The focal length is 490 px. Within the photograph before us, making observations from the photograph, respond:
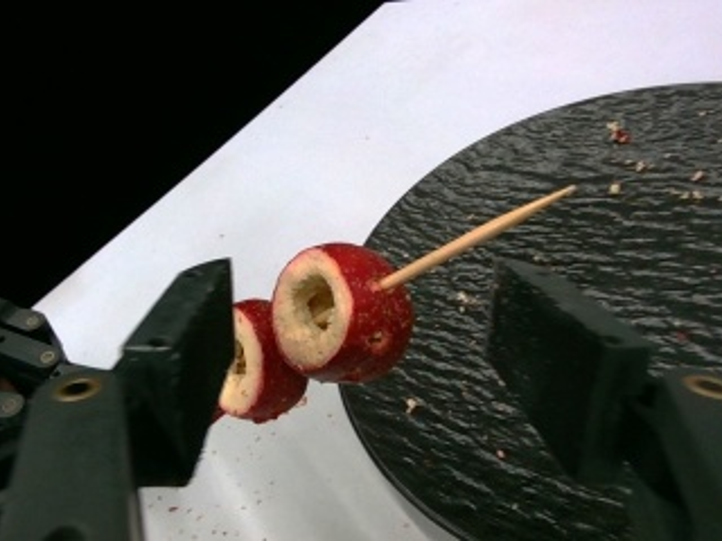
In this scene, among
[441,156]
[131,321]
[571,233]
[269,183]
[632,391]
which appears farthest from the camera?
[269,183]

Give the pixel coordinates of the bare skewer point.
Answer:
(490,231)

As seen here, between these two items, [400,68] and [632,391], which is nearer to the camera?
[632,391]

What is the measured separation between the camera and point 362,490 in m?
0.191

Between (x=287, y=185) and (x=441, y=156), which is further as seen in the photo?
(x=287, y=185)

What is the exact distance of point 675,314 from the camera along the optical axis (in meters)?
0.171

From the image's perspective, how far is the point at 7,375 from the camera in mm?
193

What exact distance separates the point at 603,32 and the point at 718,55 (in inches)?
3.06

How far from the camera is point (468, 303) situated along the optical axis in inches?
8.41

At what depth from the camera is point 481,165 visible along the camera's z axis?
0.836ft

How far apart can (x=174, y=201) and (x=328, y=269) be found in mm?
433

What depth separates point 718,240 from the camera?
0.181m

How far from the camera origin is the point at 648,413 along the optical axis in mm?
67

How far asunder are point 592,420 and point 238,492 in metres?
0.186

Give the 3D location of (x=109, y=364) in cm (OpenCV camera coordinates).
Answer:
(-18.1, 6.7, 33.8)

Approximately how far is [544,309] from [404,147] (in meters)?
0.274

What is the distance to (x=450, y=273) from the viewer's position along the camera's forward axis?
0.228 meters

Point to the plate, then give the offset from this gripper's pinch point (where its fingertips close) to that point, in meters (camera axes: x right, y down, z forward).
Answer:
(637, 280), offset (0.100, -0.003, 0.073)

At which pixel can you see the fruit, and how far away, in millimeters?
(344, 309), 109 millimeters

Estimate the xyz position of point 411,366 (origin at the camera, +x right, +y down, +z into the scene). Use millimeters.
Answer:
(20, 39, 200)
